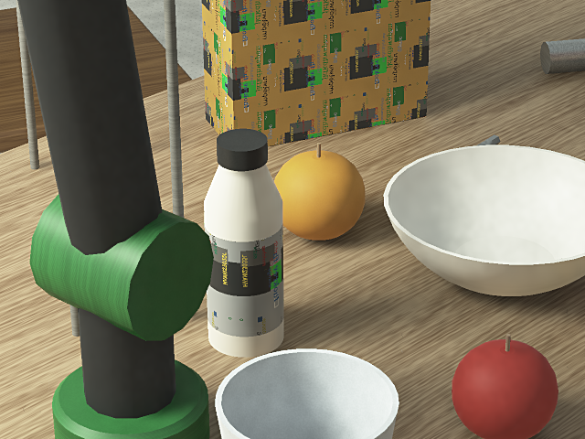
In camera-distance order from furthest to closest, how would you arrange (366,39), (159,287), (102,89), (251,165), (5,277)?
(366,39) → (5,277) → (251,165) → (159,287) → (102,89)

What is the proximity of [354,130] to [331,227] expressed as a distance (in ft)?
0.62

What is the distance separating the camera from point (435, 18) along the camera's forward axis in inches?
59.88

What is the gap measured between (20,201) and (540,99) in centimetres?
42.8

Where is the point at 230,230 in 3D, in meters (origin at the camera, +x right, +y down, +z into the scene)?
(-0.036, 0.006, 1.011)

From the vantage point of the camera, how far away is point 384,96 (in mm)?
1323

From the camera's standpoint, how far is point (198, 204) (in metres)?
1.23

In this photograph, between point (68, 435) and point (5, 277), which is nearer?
point (68, 435)

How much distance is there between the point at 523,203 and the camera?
1187 mm

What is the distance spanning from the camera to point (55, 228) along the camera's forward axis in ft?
2.97

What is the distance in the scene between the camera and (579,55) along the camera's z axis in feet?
4.60

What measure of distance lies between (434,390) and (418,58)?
0.37m

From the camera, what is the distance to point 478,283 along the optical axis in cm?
107.8

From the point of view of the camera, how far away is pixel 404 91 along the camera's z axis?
1.33 metres

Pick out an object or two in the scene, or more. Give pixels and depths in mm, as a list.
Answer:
- bowl (494, 217): 1186 mm

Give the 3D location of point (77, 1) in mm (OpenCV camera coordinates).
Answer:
(-100, -102, 801)

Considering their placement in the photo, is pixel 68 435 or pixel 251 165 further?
pixel 251 165

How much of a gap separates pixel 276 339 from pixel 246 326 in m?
0.03
